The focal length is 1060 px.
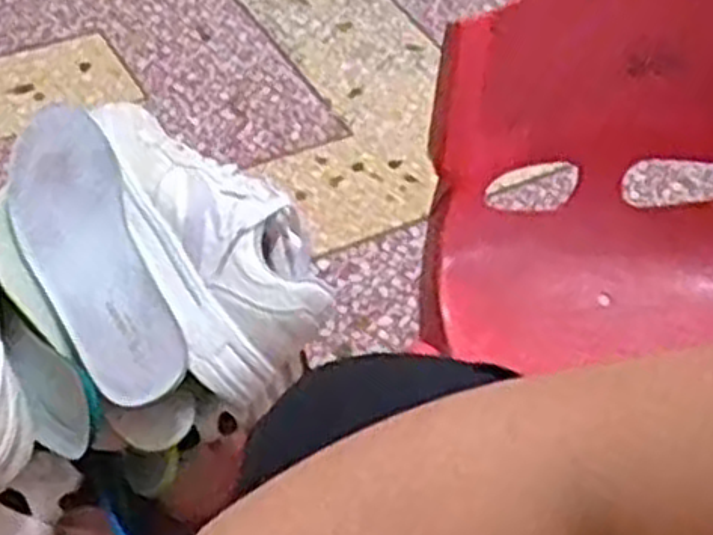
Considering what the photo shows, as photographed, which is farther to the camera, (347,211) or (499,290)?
(347,211)

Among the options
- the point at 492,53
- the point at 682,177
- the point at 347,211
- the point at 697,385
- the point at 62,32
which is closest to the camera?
the point at 697,385

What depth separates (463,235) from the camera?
2.363 ft

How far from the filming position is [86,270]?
69.8cm

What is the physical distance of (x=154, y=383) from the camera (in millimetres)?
659

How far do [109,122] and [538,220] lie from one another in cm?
31.2

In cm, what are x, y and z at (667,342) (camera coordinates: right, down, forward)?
(21.8, 5.3, 76.2)

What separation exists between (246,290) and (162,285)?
0.185 feet

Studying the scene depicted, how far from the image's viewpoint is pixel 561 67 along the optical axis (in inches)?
26.53

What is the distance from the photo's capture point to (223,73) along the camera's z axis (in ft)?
4.25

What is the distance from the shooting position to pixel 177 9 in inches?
54.45

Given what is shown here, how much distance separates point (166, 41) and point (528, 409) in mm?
1131

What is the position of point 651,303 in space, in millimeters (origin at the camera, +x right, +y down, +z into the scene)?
(207, 25, 758)

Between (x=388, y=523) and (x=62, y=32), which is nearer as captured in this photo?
(x=388, y=523)

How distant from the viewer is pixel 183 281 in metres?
0.68

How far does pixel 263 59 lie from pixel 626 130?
2.300 feet

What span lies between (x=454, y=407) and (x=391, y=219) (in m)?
0.86

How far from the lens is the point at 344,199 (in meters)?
1.17

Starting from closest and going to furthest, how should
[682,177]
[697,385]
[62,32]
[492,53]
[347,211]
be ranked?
[697,385]
[492,53]
[682,177]
[347,211]
[62,32]

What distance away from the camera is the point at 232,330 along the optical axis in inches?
26.35

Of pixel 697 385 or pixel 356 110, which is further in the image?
pixel 356 110

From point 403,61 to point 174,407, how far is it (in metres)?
0.77

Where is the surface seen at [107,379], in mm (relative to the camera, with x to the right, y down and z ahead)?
(-157, 71, 661)
